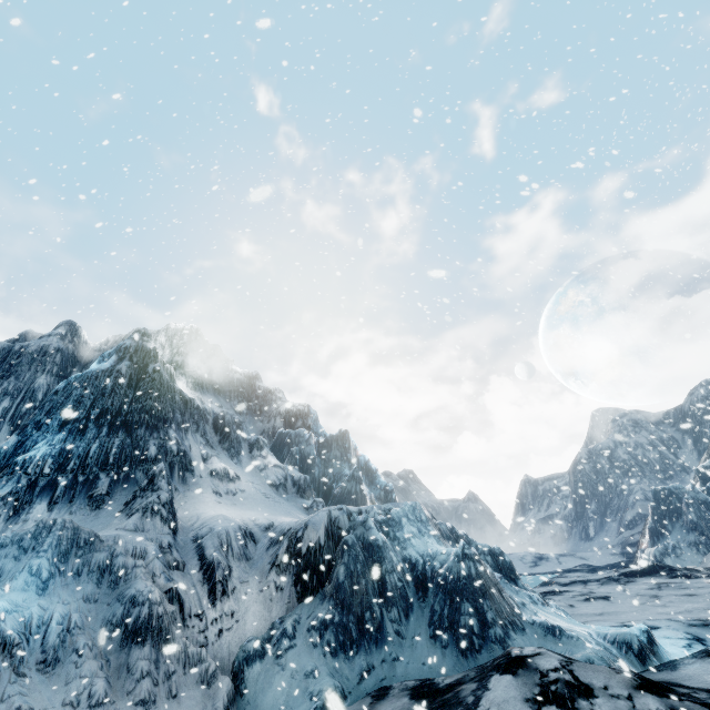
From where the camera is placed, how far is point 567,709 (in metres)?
5.95

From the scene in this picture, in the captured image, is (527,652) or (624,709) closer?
(624,709)

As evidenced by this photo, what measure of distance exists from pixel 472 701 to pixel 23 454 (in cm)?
2178

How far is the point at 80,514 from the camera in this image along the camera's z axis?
1587cm

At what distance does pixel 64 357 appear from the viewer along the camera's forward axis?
105ft

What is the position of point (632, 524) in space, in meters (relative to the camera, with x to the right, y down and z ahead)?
(47.51, 28.92, 60.69)

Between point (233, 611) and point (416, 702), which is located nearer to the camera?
point (416, 702)

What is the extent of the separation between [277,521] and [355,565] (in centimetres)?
666

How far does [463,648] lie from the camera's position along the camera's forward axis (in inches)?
384

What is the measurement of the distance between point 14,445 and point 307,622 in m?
18.1

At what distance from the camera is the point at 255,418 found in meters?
37.9

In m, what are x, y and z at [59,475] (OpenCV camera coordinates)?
(-14.27, 5.81, 17.14)

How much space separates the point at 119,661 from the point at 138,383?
60.5 feet

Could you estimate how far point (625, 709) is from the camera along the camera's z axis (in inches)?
230

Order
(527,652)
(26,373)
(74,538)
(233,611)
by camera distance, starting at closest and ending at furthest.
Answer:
(527,652) → (74,538) → (233,611) → (26,373)

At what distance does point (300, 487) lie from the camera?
2614 cm

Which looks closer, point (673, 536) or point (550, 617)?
point (550, 617)

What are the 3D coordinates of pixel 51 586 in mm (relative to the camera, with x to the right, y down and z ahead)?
(-7332, 5589, 8578)

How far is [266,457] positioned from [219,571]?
17.7 meters

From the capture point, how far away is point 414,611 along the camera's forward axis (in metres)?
11.2

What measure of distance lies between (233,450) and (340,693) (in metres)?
21.0

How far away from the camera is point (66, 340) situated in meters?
33.9

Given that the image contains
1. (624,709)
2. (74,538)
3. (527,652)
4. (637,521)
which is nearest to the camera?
(624,709)
